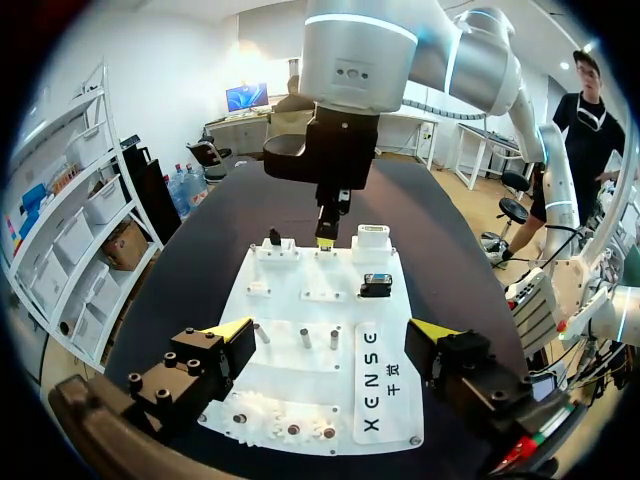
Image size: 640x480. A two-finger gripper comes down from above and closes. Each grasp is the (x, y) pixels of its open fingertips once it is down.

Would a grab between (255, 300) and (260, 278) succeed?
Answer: Yes

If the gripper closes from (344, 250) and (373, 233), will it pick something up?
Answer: Yes

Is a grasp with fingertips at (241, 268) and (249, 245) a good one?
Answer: No

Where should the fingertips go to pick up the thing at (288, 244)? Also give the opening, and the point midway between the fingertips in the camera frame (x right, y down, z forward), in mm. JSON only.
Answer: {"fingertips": [[326, 244], [327, 268]], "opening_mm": 56, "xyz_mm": [-4, 18, 340]}

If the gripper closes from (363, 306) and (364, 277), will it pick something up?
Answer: Yes

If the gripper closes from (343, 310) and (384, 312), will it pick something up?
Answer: No

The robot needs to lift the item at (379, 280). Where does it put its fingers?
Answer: [[355, 289], [393, 293]]

